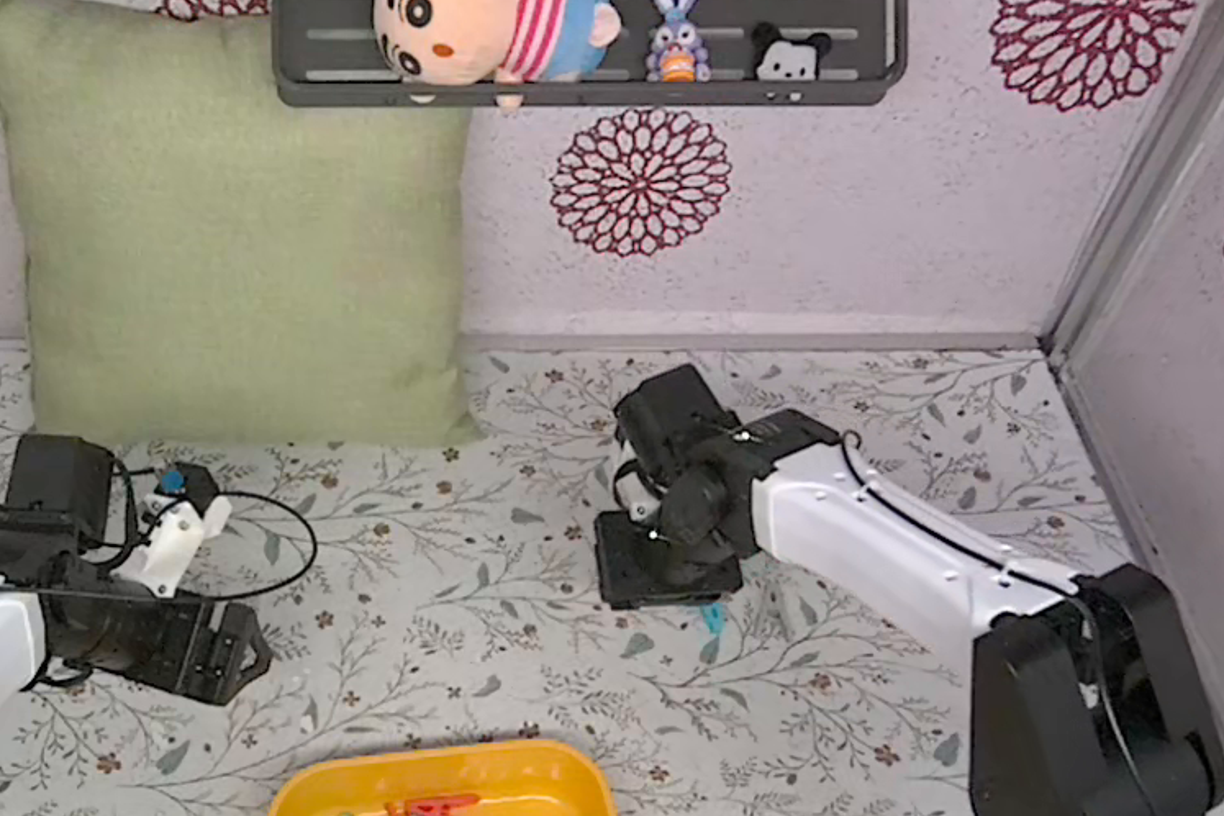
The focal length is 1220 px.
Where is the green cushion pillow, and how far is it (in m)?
(241, 222), 0.997 m
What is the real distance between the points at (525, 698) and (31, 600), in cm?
48.5
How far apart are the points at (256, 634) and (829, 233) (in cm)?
71.7
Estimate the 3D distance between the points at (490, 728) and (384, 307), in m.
0.36
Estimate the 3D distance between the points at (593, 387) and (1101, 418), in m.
0.52
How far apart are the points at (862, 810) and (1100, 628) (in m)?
0.41
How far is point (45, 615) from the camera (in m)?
0.63
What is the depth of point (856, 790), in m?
0.94
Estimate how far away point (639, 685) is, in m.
1.00
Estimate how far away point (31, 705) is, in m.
0.98
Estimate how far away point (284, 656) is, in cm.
101.6
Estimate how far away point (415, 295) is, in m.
1.04
